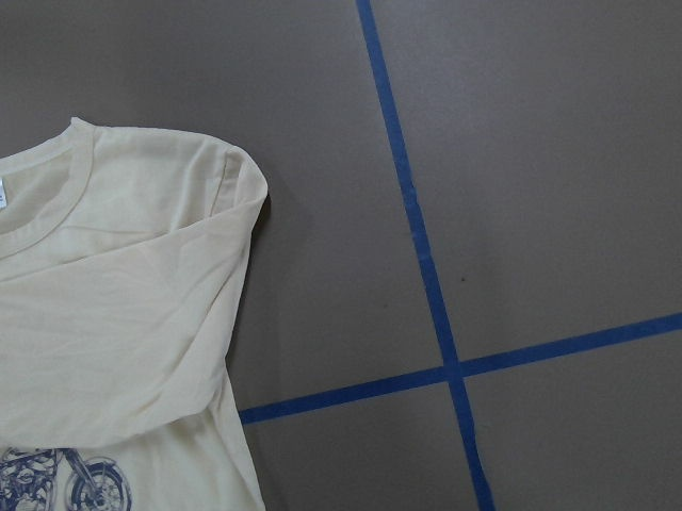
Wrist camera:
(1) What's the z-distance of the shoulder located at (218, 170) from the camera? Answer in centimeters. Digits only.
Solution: 36.1
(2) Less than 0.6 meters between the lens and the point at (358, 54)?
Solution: yes
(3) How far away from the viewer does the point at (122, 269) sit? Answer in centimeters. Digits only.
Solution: 35.9
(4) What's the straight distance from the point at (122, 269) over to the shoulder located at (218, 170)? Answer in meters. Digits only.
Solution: 0.101
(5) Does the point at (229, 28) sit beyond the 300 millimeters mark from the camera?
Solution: yes
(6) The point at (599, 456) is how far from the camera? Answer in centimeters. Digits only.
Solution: 30.4
